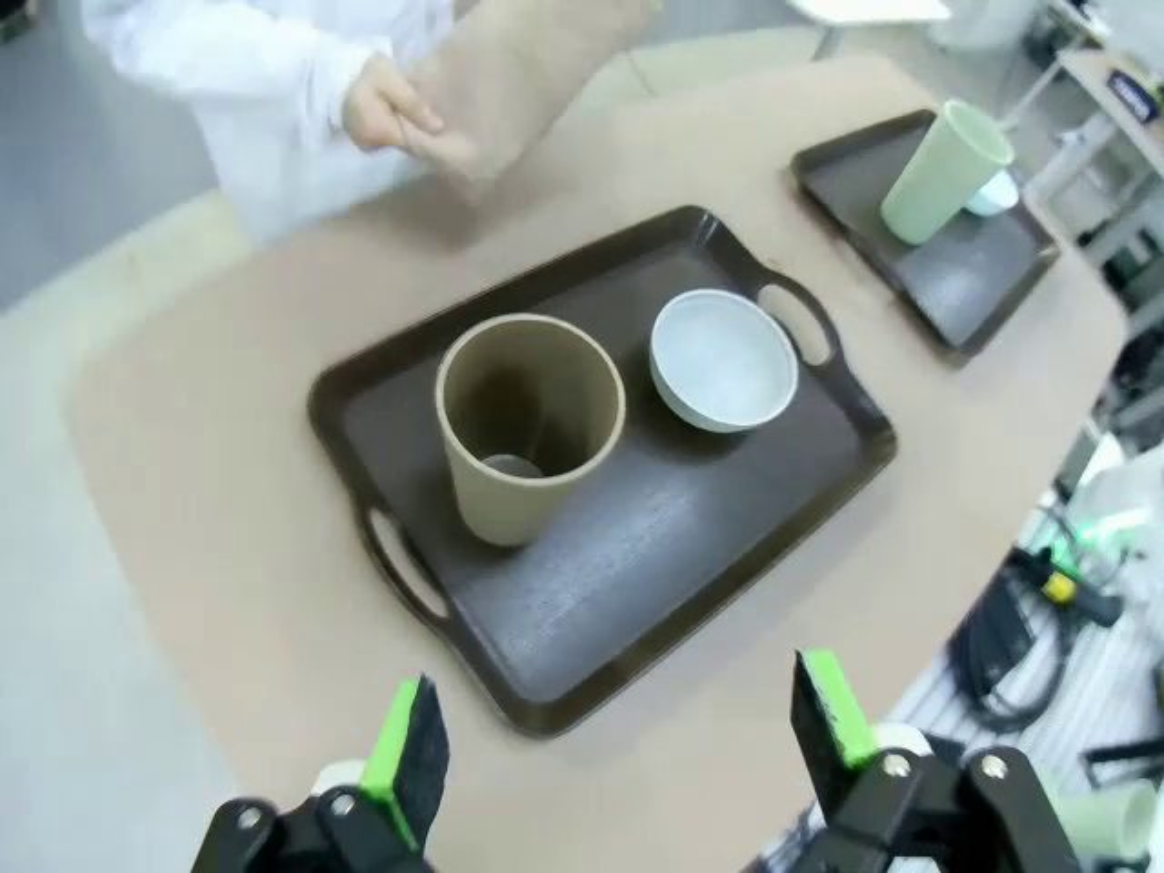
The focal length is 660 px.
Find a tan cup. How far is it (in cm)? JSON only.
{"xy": [531, 399], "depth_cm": 38.5}
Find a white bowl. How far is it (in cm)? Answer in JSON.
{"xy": [724, 373], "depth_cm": 51.6}
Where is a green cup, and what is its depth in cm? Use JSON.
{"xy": [964, 150], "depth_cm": 51.6}
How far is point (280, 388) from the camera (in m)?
0.446
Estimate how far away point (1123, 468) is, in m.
0.733
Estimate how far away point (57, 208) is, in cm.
134.0
